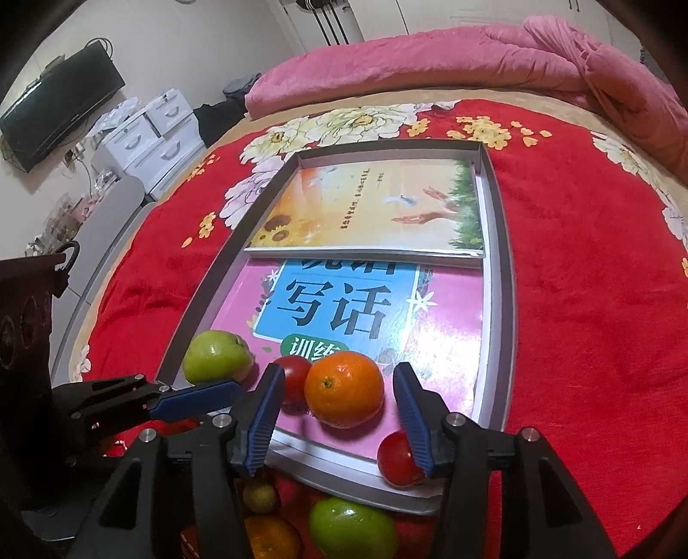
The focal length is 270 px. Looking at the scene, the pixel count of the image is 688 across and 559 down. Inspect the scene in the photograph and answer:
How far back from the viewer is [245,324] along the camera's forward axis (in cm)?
20.5

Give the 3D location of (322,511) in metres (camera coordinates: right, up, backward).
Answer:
(-0.009, -0.104, -0.100)

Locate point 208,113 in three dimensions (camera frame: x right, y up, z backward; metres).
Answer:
(-0.797, 1.128, -1.138)

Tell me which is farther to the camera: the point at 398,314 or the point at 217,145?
the point at 217,145

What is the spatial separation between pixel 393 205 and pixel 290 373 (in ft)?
0.528

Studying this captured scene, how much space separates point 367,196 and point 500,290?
149 millimetres

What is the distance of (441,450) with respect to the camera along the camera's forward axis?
66 millimetres

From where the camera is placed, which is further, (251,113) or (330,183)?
(251,113)

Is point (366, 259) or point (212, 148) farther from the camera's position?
point (212, 148)

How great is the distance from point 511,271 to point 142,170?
149.8cm

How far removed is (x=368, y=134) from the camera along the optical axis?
31.2 cm

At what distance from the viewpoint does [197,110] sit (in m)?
1.128

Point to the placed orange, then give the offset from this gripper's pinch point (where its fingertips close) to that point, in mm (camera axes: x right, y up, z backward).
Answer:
[344, 389], offset (1, -4, 13)

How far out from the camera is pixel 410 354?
154mm

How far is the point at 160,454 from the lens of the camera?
0.186ft

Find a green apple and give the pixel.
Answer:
[351,529]

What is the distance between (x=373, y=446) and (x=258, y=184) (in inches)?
13.22

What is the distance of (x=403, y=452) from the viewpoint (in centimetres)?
10.3

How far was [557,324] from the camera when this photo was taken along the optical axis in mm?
125
